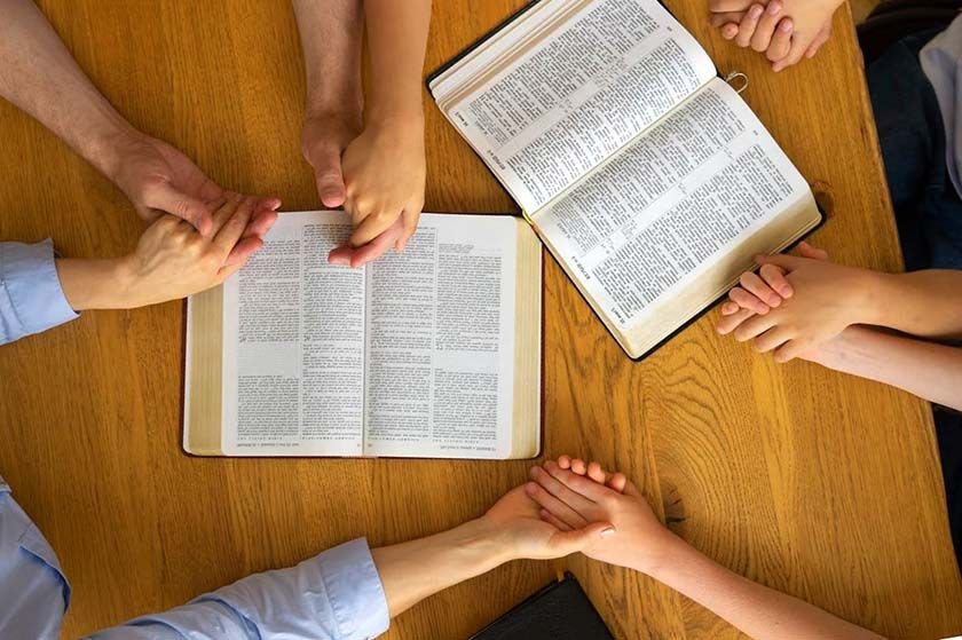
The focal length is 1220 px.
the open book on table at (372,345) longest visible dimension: 0.310 m
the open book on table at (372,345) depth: 1.064 m
